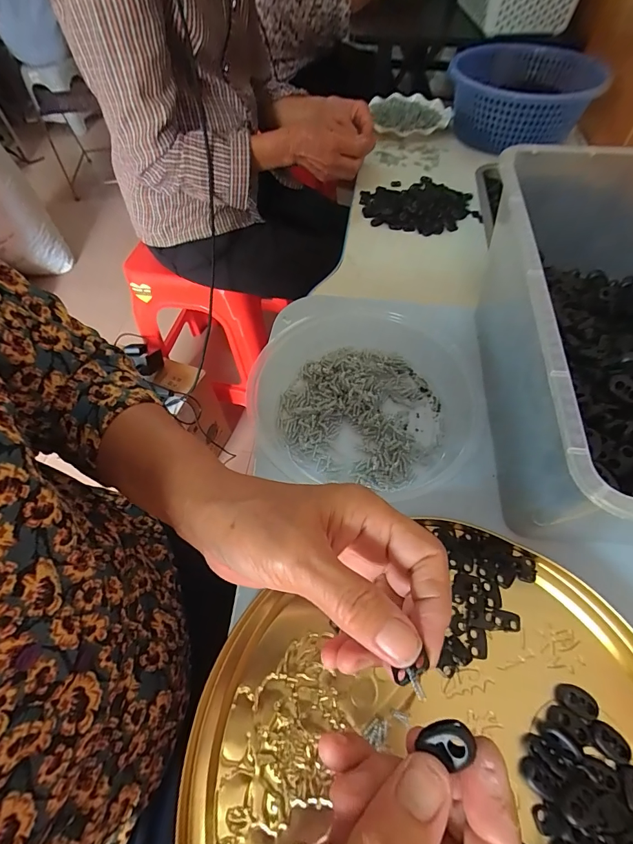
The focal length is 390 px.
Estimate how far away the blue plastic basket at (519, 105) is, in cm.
77.8
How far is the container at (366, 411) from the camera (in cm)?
35.6
